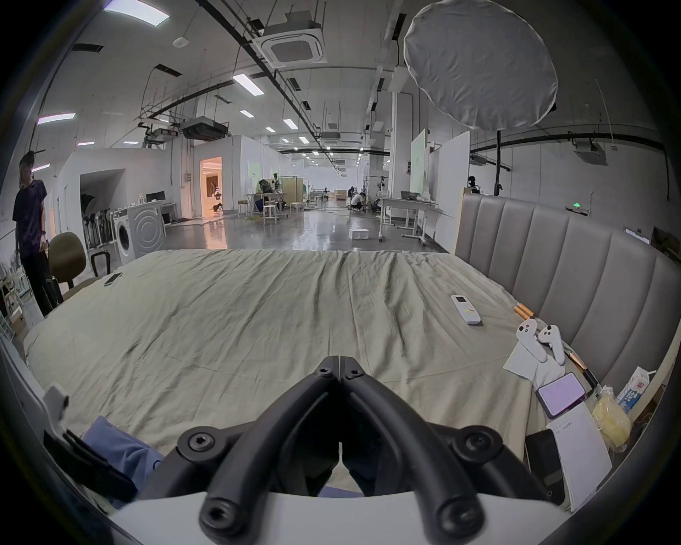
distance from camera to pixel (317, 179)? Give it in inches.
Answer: Approximately 262.2 in.
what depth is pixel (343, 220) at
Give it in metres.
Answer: Roughly 5.069 m from the viewpoint.
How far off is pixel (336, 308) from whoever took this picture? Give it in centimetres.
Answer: 51.9 cm.
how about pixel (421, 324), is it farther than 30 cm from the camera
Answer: Yes
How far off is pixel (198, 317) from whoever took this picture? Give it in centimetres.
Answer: Roughly 43.3 cm.
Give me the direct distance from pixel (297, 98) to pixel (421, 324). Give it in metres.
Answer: 8.253 m
